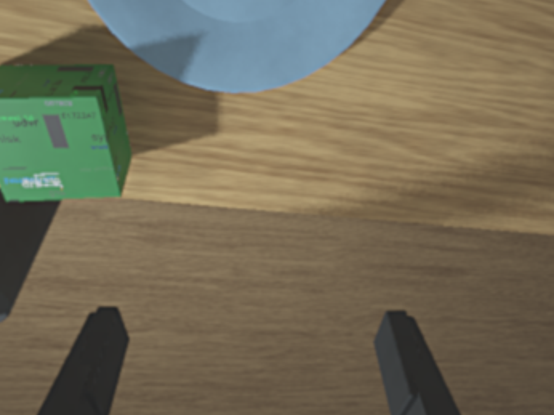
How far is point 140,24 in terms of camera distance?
29.1 centimetres

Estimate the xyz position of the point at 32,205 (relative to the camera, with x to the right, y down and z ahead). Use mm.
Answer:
(-352, -2, 544)

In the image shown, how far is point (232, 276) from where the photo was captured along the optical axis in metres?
1.45

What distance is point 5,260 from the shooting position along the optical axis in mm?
465

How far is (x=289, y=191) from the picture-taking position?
0.43 metres

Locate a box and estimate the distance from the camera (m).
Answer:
(52, 130), 0.280 m

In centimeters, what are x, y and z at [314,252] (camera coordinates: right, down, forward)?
(12.4, 16.3, 142.9)

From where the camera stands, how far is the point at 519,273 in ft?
5.50

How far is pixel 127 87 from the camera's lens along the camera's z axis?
1.095ft

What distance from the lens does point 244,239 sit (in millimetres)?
1340

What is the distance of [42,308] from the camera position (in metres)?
1.42
